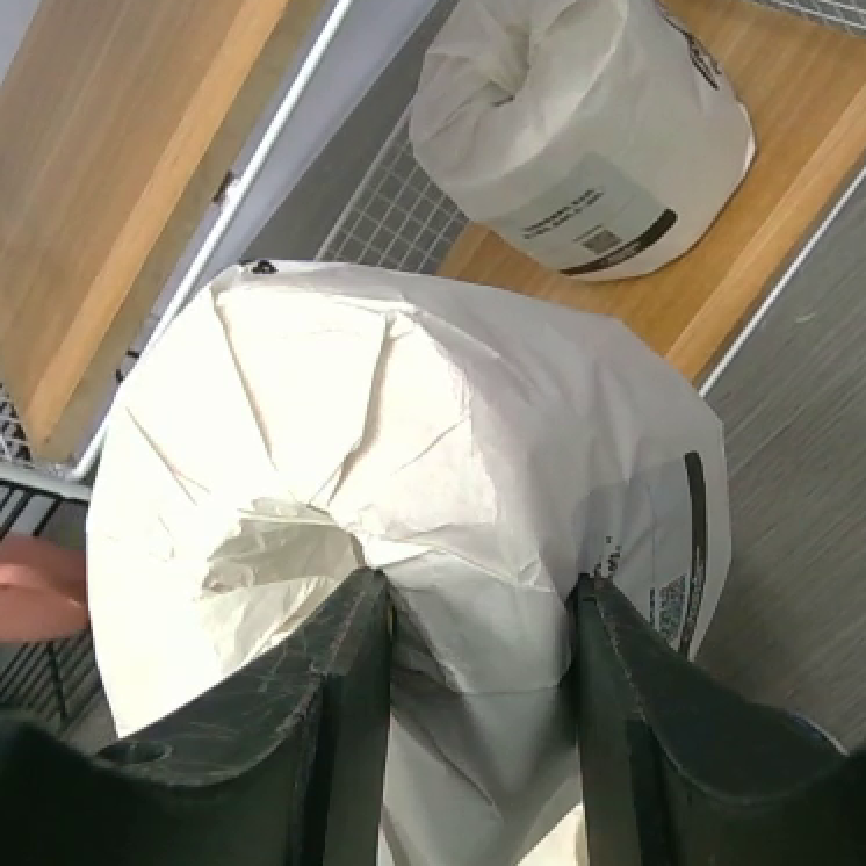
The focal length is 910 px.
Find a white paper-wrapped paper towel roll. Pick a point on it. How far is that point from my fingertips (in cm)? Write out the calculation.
Where the fingertips would meet: at (488, 608), depth ≈ 14.9 cm
White paper-wrapped paper towel roll: at (576, 121), depth ≈ 33.7 cm
Forward = object depth - fingertip depth = 33.7 - 14.9 = 18.8 cm
Right of the fingertips ≈ 2.9 cm
Down from the fingertips ≈ -15.8 cm
Total distance = sqrt(forward^2 + right^2 + down^2) = sqrt(18.8^2 + 2.9^2 + (-15.8)^2) = 24.7 cm
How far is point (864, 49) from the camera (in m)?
0.390
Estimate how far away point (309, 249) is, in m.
0.631
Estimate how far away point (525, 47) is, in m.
0.366
